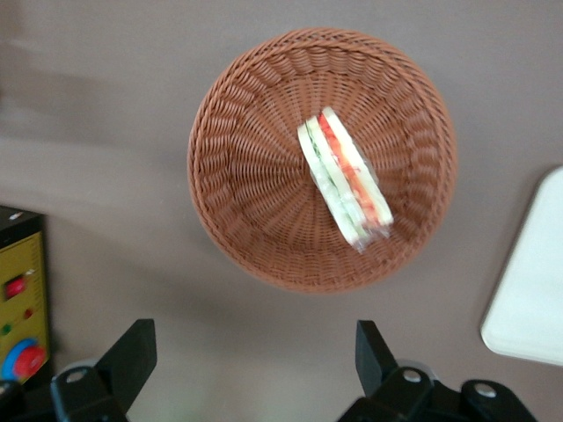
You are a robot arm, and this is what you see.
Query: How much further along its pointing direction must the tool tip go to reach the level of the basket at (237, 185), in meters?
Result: ~0.282 meters
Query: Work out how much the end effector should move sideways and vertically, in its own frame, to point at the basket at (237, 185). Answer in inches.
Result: 1.8 inches to the left; 1.8 inches up
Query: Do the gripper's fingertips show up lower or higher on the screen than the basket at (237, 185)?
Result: lower
